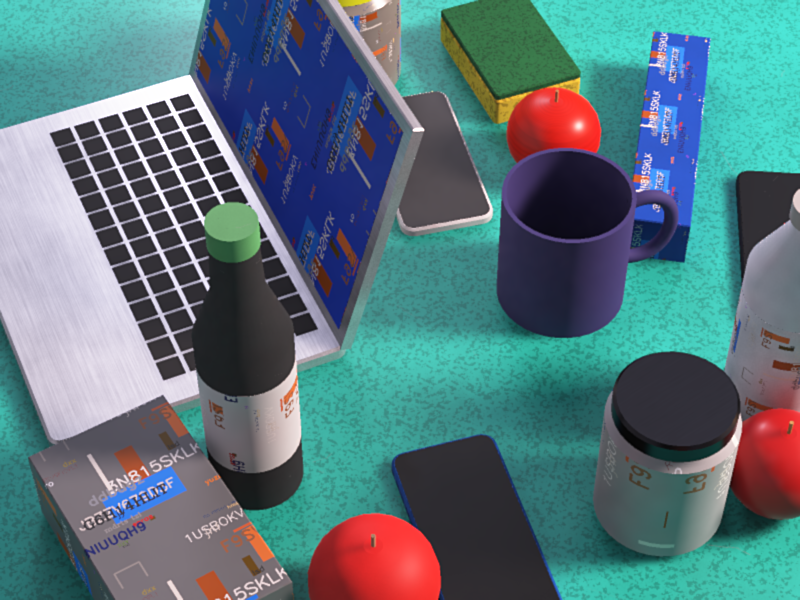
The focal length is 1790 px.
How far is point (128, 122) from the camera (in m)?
1.354
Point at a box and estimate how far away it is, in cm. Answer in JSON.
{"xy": [670, 136], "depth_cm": 130.6}
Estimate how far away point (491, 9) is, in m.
1.414
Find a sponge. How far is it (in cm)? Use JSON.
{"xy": [506, 52], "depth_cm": 138.0}
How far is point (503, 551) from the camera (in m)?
1.101
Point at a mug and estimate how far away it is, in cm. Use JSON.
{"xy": [567, 270], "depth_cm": 117.6}
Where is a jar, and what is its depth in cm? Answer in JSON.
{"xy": [667, 453], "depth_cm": 102.9}
